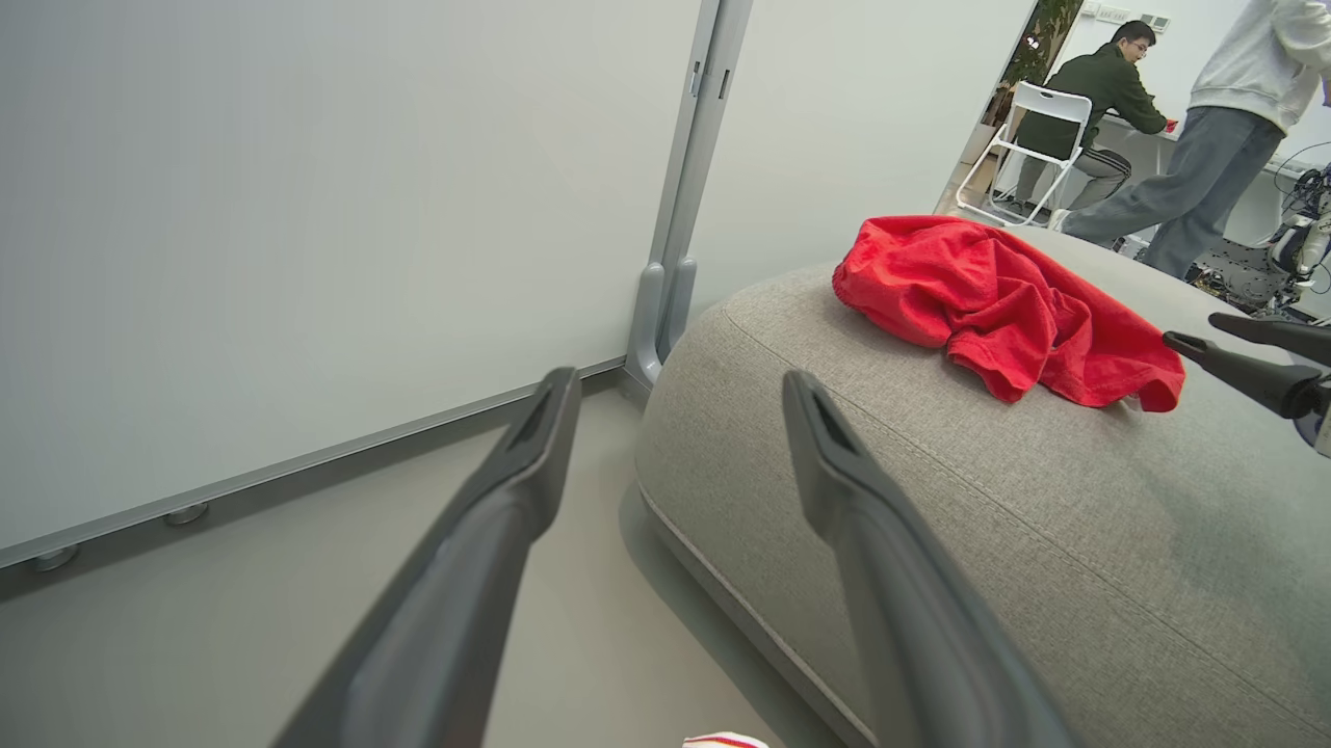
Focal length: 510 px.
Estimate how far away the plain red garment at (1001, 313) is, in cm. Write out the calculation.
True size ~ 25.5 cm
Edge pixels: (861, 229), (1162, 411)
Apparent size = sqrt((1162 - 861)**2 + (411 - 229)**2) = 352 px
Depth = focal length * true size / apparent size = 510 * 25.5 / 352 = 36.9 cm
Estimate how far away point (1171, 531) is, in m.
0.295
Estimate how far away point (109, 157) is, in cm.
31.2
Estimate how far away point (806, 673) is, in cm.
41.7
